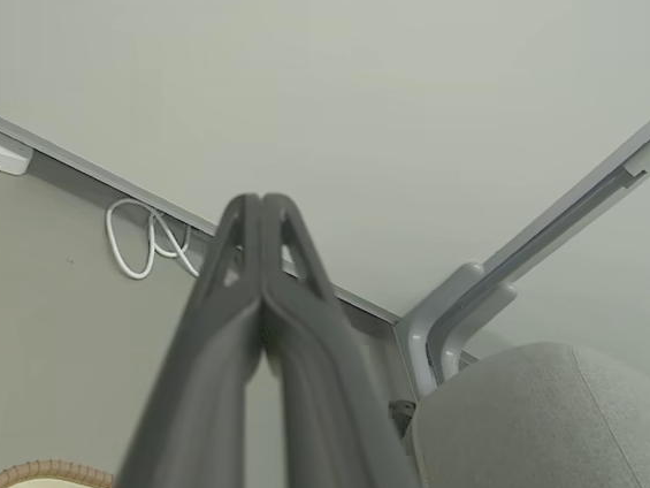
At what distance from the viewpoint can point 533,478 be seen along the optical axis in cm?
59.3

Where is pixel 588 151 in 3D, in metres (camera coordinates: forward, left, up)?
(0.803, -0.369, 0.132)

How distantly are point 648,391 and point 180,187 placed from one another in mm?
624

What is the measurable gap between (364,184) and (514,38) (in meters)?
0.275

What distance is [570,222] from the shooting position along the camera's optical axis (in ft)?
2.899

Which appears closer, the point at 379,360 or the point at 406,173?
the point at 406,173

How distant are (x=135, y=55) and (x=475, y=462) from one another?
611 mm

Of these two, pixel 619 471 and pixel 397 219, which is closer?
pixel 619 471

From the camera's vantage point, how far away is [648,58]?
2.347 ft

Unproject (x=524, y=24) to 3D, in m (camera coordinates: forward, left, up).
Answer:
(0.674, -0.243, 0.267)

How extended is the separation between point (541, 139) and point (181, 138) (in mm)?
493

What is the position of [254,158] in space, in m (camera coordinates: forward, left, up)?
(0.766, 0.096, 0.120)

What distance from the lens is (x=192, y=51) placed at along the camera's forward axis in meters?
0.657

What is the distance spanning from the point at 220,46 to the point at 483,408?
52.6cm

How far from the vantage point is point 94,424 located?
611 millimetres

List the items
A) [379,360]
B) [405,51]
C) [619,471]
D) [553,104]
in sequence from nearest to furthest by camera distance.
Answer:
[619,471] < [405,51] < [553,104] < [379,360]

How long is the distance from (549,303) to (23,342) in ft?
2.651

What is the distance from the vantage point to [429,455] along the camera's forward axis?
0.707m

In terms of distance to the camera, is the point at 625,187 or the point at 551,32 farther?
the point at 625,187

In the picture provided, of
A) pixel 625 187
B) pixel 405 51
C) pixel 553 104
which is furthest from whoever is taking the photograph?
pixel 625 187

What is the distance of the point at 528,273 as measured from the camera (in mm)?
947

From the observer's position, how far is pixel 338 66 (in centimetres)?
68.7

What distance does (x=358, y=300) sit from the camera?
96.9cm
